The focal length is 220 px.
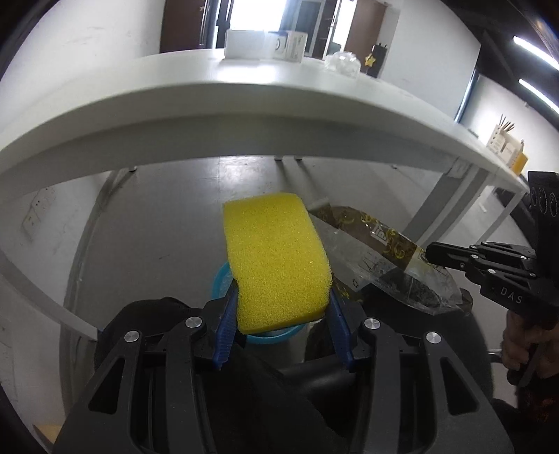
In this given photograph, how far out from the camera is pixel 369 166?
5.337 ft

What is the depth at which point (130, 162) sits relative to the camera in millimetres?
121

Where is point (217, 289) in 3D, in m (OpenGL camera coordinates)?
(-0.159, -0.143, -0.511)

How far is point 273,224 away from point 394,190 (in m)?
1.609

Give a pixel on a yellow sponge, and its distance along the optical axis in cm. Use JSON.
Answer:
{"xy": [276, 265], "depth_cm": 11.4}

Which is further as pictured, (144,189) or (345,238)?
(144,189)

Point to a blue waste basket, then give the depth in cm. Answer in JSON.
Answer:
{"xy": [220, 279], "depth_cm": 53.0}

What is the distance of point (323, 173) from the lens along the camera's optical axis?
54.35 inches

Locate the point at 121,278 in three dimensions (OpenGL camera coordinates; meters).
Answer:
(-0.626, -0.183, -0.664)

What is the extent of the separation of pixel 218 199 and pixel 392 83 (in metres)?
2.383

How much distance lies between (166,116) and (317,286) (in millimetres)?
129

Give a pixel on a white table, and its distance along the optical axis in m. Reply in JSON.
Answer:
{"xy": [244, 101], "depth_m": 0.112}

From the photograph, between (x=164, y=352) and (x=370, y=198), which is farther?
(x=370, y=198)

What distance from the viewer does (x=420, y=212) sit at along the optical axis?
415 millimetres

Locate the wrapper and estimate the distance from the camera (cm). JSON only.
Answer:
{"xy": [377, 258], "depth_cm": 17.4}

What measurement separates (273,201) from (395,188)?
1654 millimetres

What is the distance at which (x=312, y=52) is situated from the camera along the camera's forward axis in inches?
88.04

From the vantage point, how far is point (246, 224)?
13.1 cm

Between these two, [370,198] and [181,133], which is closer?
[181,133]

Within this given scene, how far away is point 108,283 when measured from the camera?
632mm

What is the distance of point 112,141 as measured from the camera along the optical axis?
10.0 centimetres
